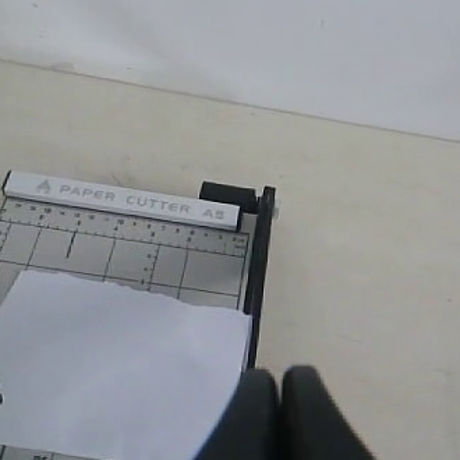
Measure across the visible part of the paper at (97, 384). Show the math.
Actual span ≈ 10.9 cm
Edge pixels: (86, 456), (115, 284)
Span in pixels = sqrt((115 - 86)^2 + (456 - 284)^2) = 174 px
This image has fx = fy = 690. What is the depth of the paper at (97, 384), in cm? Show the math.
Depth = focal length * actual span / span in pixels = 690 * 10.9 / 174 = 43.2 cm
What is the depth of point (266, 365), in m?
0.474
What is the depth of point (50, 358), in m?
0.424
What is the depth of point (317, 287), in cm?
51.1
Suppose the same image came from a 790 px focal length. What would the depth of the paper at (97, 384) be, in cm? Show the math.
Depth = focal length * actual span / span in pixels = 790 * 10.9 / 174 = 49.5 cm
